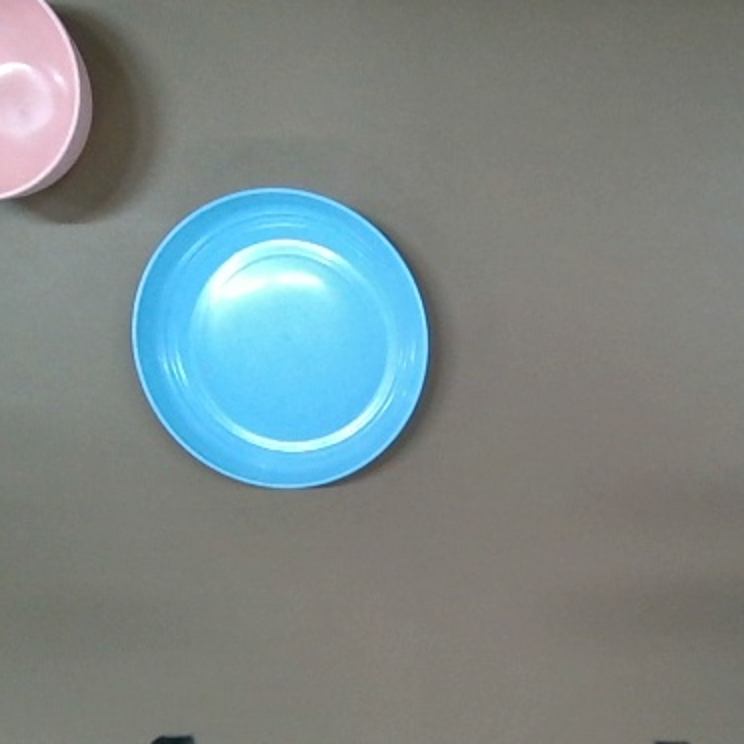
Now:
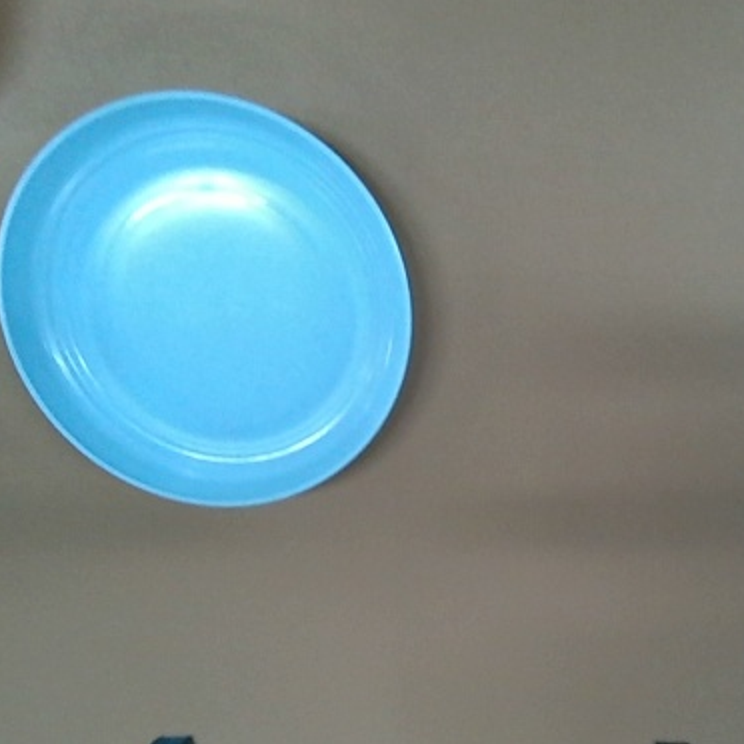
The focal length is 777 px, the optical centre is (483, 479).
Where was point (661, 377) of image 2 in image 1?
[619, 385]
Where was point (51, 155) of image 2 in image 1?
[176, 233]
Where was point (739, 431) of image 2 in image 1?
[684, 427]
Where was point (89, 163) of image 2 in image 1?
[201, 238]
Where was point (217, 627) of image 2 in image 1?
[276, 595]
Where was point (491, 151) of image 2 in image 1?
[484, 223]
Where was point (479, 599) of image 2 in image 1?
[485, 569]
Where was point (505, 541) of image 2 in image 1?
[504, 520]
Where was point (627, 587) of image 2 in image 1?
[604, 558]
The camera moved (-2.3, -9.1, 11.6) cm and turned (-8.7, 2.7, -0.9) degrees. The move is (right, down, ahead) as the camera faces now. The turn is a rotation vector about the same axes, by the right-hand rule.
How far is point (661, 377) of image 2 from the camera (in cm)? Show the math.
Match in image 1: (619, 385)
Lens distortion: small
Without the rotation = (619, 385) rotated by (8.7, -2.7, 0.9) degrees = (587, 265)
Parallax in y = 265 - 377 = -112 px
Pixels from centre = 265 - 479 = -214 px
Depth = (focal length * move down - pixels from centre * move ahead) / parallax = (777 * (-9.1) - (-214) * 11.6) / (-112) = (-7070.7 - (-2482.4)) / (-112) = -4588.3 / (-112) = 41.0 cm
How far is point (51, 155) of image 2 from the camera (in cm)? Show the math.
Match in image 1: (176, 233)
Lens distortion: small
Without the rotation = (176, 233) rotated by (8.7, -2.7, 0.9) degrees = (116, 83)
Parallax in y = 83 - 155 = -72 px
Pixels from centre = 83 - 479 = -396 px
Depth = (focal length * move down - pixels from centre * move ahead) / parallax = (777 * (-9.1) - (-396) * 11.6) / (-72) = (-7070.7 - (-4593.6)) / (-72) = -2477.1 / (-72) = 34.4 cm
